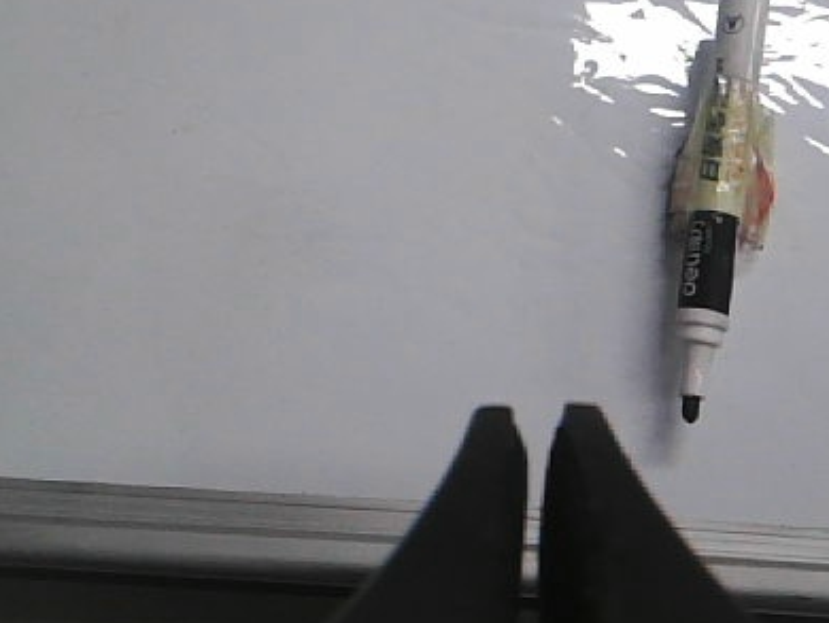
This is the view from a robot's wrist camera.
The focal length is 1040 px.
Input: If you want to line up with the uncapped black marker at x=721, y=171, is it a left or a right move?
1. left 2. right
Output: 2
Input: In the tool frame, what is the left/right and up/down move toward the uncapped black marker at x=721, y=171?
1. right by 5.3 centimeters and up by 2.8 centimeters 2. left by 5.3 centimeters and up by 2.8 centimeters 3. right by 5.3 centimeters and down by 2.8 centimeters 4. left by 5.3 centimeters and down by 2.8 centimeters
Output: 3
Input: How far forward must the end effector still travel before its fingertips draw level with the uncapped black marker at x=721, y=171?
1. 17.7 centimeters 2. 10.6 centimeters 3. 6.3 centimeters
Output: 1
